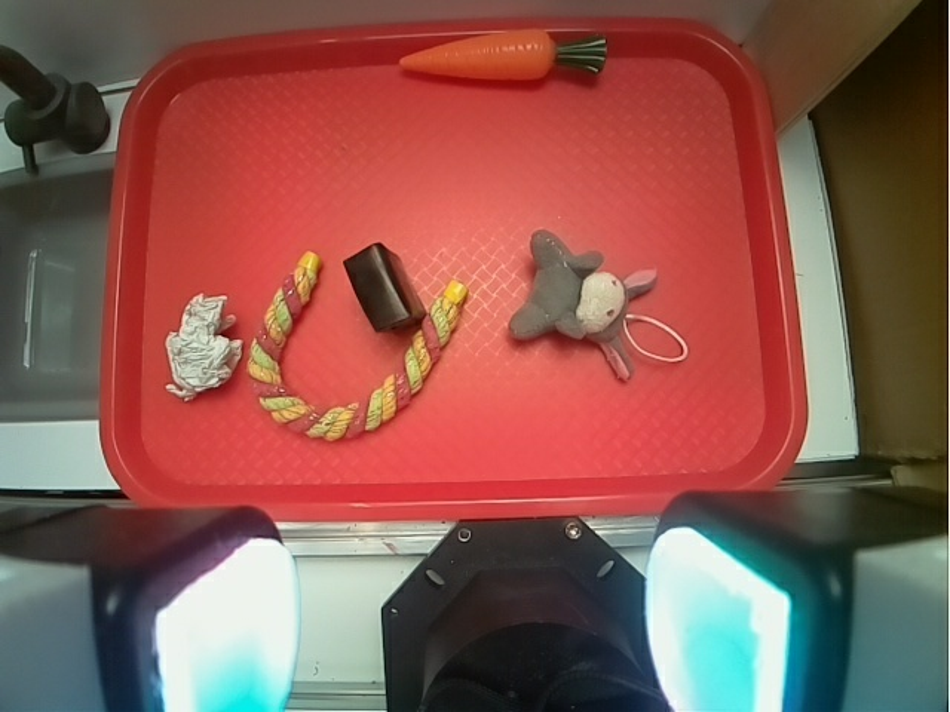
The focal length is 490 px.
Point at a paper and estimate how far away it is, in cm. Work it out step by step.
Pixel: (201, 344)
Endpoints: (167, 348), (242, 346)
Size in the image = sqrt((242 - 167)^2 + (348 - 346)^2) = 75 px
Physical size: about 4.4 cm
Depth = focal length * physical size / size in the image = 490 * 4.4 / 75 = 28.7 cm
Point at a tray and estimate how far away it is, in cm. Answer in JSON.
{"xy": [699, 162], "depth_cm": 30.4}
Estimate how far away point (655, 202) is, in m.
0.303
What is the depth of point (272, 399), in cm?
28.7
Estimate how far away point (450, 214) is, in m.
0.306
